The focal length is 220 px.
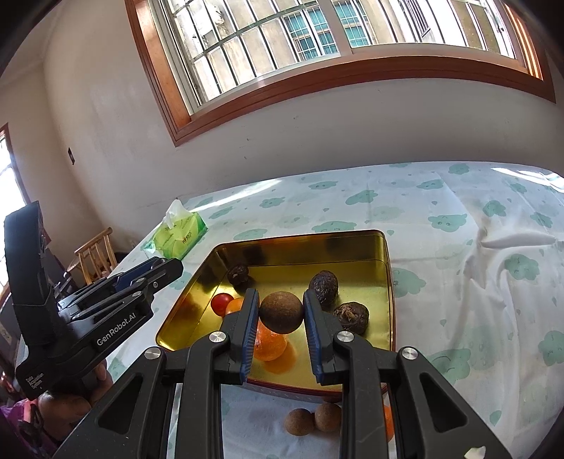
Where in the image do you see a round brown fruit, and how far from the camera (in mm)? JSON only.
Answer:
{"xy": [281, 313], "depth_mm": 105}

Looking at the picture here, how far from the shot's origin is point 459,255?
0.665 feet

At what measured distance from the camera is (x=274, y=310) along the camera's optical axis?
0.106 meters

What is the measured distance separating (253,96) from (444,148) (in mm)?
603

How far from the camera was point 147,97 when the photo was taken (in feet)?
2.295

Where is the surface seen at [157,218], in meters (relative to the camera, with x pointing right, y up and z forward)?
(-0.818, 0.141, 1.263)

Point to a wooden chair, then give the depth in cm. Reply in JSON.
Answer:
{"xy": [95, 256], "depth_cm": 98.5}

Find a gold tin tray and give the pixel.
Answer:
(384, 254)

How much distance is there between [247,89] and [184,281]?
667 millimetres

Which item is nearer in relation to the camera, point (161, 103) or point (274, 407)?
point (274, 407)

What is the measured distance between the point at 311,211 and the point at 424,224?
0.210 m

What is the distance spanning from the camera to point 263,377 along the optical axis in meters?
0.184

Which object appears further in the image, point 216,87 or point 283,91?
point 216,87

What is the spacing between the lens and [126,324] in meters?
0.097

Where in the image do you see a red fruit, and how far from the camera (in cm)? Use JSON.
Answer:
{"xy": [220, 304], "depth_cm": 25.0}

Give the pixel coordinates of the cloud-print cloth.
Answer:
(494, 247)

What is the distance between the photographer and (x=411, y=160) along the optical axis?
521mm

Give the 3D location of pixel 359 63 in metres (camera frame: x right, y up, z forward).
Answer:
(0.208, 0.470, 0.405)

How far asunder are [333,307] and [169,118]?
3.101 ft

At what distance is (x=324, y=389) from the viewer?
11.7 cm

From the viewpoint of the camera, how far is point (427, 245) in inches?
9.53

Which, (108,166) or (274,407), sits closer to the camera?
(274,407)

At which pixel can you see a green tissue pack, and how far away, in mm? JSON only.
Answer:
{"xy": [180, 235], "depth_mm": 421}
